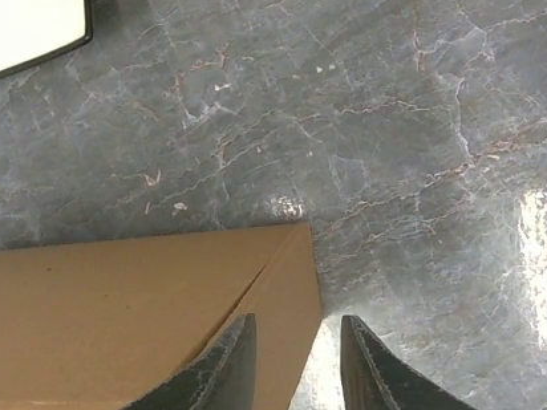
find the forward offset of the box at (57, 335) from the fingertips along the gripper's pointing direction
Answer: 2.2 cm
sideways offset the box at (57, 335) vs gripper
Answer: 9.0 cm left
